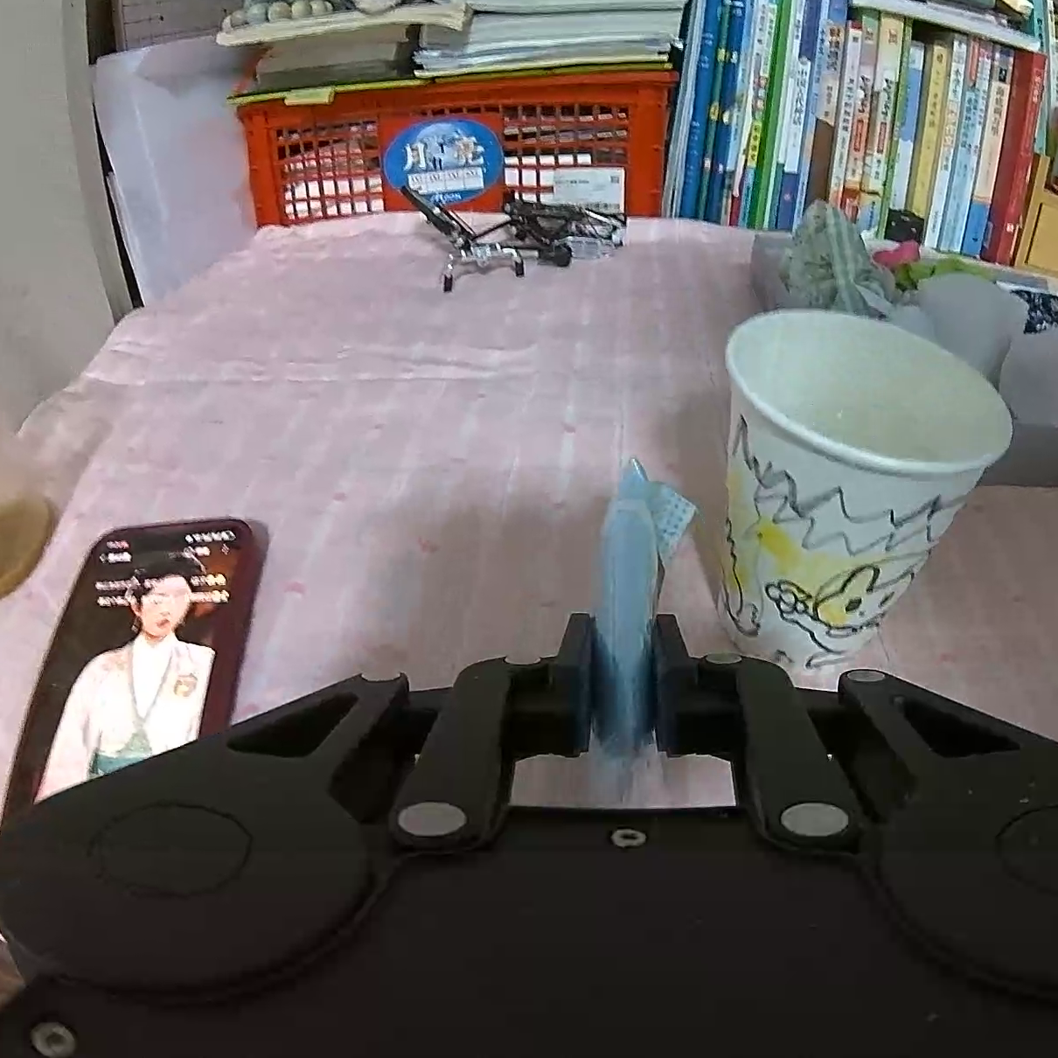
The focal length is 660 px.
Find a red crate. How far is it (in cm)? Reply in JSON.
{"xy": [457, 149], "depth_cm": 49.0}
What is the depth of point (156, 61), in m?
0.324
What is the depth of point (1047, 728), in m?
0.169
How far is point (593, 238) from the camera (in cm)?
46.7
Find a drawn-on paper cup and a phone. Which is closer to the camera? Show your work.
Drawn-on paper cup: pixel (842, 482), depth ~ 13.7 cm
Phone: pixel (142, 648), depth ~ 16.2 cm
Comparison: 13.7 < 16.2
Closer to the camera: drawn-on paper cup
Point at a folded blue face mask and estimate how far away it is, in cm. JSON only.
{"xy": [632, 578], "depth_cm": 13.1}
